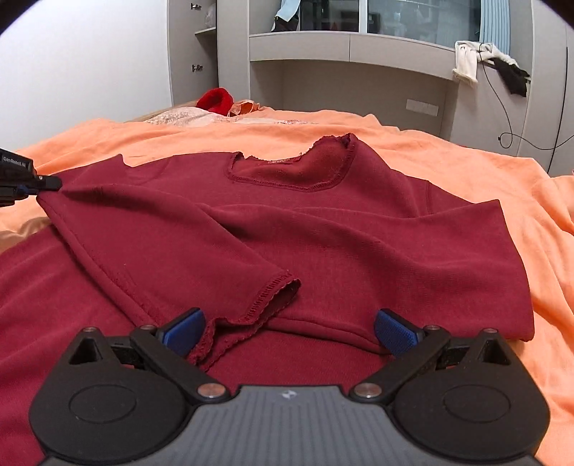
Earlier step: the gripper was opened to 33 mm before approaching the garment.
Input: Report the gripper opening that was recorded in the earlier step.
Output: The gripper was opened to 33 mm.
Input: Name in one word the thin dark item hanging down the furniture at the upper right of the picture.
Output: Cable
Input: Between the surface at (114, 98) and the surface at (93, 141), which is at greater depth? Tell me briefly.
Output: The surface at (114, 98), by depth.
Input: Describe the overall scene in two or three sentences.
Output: A dark red garment lies loosely spread on a bed covered with a peach-orange sheet, with black gripper parts visible along the bottom and at the left edge. Behind the bed are pale grey cabinets or furniture with some cloths hanging on them and a thin dark cable at the right.
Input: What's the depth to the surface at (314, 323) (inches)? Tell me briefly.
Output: Approximately 5.5 inches.
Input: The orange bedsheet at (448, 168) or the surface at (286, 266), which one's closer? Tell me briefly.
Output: The nearer one is the surface at (286, 266).
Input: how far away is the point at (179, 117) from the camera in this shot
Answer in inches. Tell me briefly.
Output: About 31.9 inches from the camera.
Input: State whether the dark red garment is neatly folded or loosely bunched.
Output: Loosely bunched, with creases
